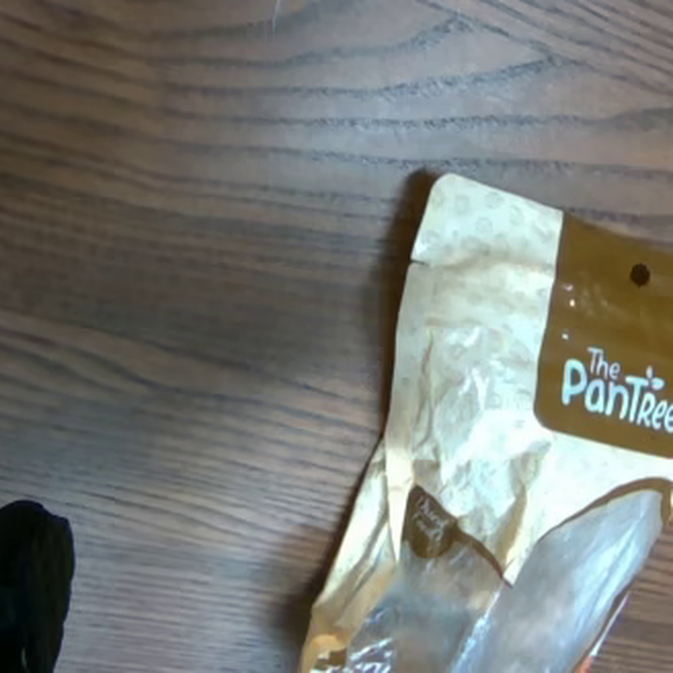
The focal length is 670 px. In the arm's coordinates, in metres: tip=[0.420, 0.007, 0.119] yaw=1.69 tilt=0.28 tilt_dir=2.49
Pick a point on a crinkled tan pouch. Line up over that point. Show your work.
Crinkled tan pouch: pixel (585, 351)
Going straight down, the gripper lands at: (299, 312)
Offset right in the picture ≈ 0.084 m
Offset up in the picture ≈ -0.007 m
Picture right, in the arm's axes = (cos(yaw), sin(yaw)) = (cos(1.69), sin(1.69)) = (-0.119, 0.993)
Picture up, in the arm's axes = (-sin(yaw), cos(yaw)) = (-0.993, -0.119)
Move = offset right * picture right + offset up * picture up = 0.084 * (-0.119, 0.993) + (-0.007) * (-0.993, -0.119) = (-0.003, 0.084) m
New position = tip + move = (0.420, 0.007) + (-0.003, 0.084) = (0.417, 0.091) m
Length of the move = sqrt((-0.003)^2 + 0.084^2) = 0.084 m
Lined up before moving (within 0.02 m)? 0.084 >= 0.02, so no
